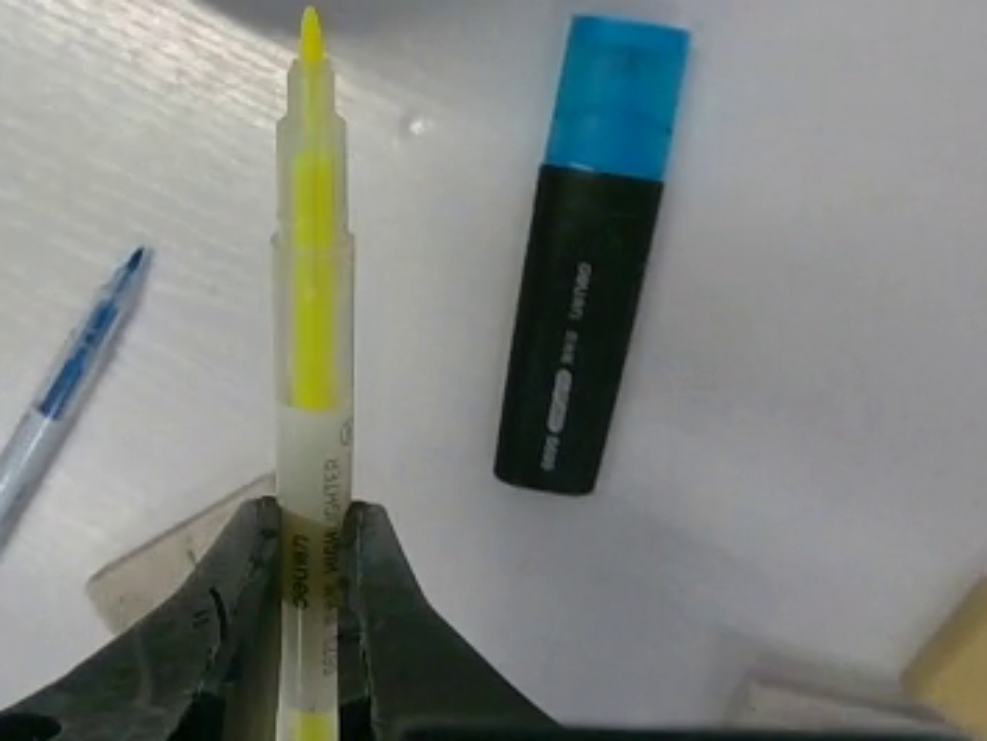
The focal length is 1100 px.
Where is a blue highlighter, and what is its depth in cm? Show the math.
Location: (600, 179)
Opposite edges: (543, 488), (630, 22)
Size in the image = √((630 − 543)² + (488 − 22)²) = 474 px
Actual size ≈ 10.3 cm
Depth = focal length × actual size ÷ size in the image = 1100 × 10.3 ÷ 474 = 23.9 cm
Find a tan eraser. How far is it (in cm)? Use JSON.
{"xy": [985, 667], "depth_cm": 24.8}
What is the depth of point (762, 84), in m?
0.242
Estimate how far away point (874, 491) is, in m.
0.255
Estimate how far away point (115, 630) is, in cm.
26.9
